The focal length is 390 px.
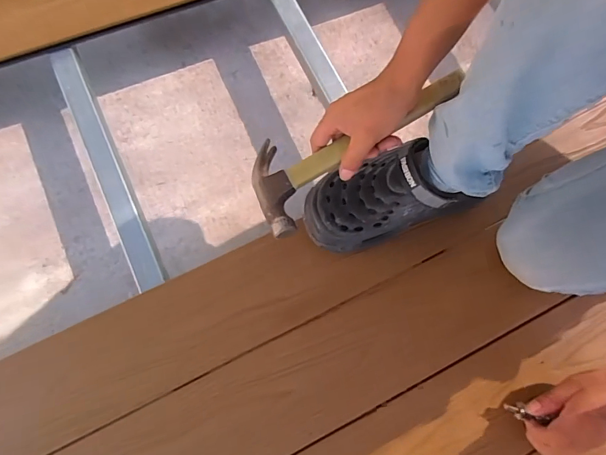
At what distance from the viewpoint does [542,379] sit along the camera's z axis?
1.759 ft

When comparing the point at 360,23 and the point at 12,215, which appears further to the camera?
the point at 360,23

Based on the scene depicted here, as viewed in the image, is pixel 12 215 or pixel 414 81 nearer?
pixel 414 81

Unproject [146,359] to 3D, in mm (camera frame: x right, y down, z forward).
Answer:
(-213, 178, 522)

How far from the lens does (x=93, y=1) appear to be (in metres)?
0.64

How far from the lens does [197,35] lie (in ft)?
2.67

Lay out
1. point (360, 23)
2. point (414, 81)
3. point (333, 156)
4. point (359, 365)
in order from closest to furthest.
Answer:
point (414, 81)
point (333, 156)
point (359, 365)
point (360, 23)

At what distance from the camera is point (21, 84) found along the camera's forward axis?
747 mm

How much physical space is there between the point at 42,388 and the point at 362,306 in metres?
0.44

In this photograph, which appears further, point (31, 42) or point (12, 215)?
point (12, 215)

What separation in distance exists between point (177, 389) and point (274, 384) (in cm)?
13.1

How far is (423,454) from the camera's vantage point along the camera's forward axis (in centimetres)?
50.3

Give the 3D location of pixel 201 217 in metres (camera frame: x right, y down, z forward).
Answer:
(-0.194, -0.019, 0.732)

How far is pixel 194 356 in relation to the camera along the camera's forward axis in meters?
0.53

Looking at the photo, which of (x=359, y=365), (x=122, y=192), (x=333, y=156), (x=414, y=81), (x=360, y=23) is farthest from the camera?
(x=360, y=23)

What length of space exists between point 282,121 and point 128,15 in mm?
321

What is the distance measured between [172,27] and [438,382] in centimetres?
83.1

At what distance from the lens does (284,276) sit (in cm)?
56.4

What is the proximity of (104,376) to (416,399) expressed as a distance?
41.9 centimetres

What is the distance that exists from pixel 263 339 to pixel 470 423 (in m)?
0.30

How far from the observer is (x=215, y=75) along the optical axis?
79.1 centimetres

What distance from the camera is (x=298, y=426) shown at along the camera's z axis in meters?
0.51

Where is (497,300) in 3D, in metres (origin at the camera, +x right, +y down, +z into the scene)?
(0.279, 0.105, 0.552)
